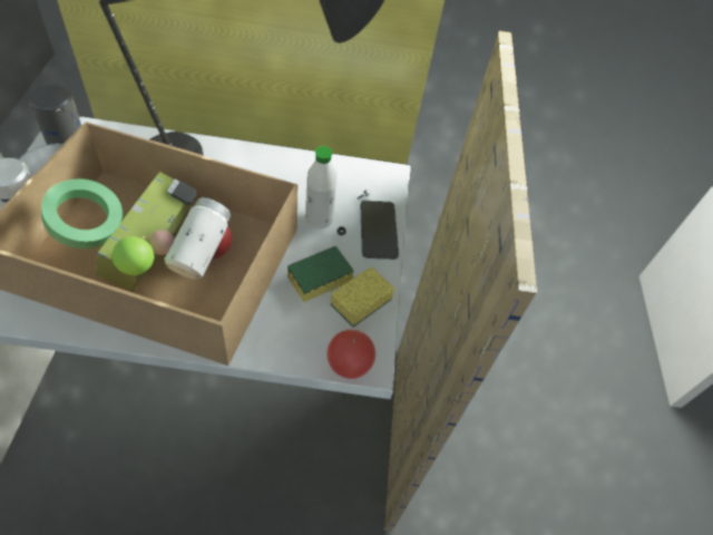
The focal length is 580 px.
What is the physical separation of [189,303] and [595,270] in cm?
164.6

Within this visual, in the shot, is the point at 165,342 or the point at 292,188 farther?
the point at 292,188

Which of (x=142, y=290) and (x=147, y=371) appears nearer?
(x=142, y=290)

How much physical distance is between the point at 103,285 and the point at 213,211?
0.653 ft

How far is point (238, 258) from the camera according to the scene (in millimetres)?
1032

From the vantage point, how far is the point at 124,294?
83.1 centimetres

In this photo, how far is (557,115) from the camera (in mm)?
2686

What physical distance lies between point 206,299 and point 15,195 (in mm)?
335

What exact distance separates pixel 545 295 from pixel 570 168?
711mm

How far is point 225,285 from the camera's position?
0.994 m

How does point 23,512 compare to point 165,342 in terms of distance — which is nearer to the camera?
point 165,342

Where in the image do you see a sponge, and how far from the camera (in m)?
(361, 297), 0.969 m

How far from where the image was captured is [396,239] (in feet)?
3.570

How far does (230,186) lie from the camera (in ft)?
3.427

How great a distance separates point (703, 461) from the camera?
68.15 inches

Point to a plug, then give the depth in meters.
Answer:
(182, 192), 1.000 meters

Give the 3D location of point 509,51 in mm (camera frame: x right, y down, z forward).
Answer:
(249, -350, 949)

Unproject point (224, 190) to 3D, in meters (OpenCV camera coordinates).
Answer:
(-0.239, -0.140, 1.056)

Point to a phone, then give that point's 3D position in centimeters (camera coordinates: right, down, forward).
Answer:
(379, 230), at (4.3, -7.0, 109.7)

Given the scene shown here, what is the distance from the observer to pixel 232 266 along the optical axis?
1.019m
